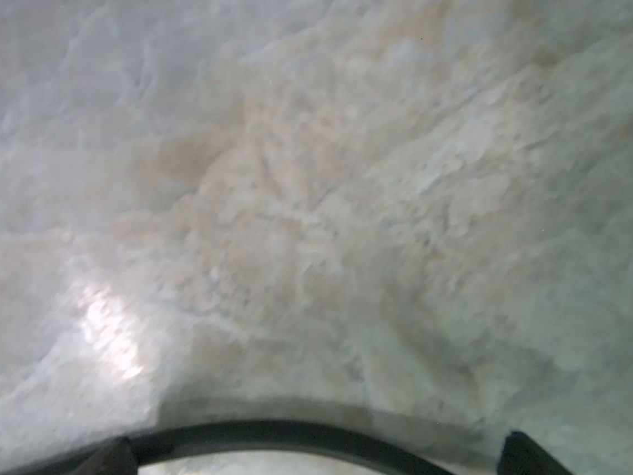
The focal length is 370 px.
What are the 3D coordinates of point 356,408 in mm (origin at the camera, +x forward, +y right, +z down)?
(105, 11, 45)

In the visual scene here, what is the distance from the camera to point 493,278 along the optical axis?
0.336 feet

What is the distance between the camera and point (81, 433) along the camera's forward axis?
0.11m

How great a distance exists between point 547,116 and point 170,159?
0.334ft

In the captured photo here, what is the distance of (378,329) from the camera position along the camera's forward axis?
0.10 m

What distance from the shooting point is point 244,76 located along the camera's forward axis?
0.326 ft

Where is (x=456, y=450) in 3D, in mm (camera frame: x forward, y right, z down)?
(106, 40, 56)

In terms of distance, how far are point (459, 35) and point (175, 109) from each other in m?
0.08

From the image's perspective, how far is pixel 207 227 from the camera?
102 mm

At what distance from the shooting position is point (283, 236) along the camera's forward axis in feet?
0.34

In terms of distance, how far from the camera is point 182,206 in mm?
102

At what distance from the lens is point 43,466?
10.7cm

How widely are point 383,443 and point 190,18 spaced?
0.12 m

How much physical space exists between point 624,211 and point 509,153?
0.04 metres

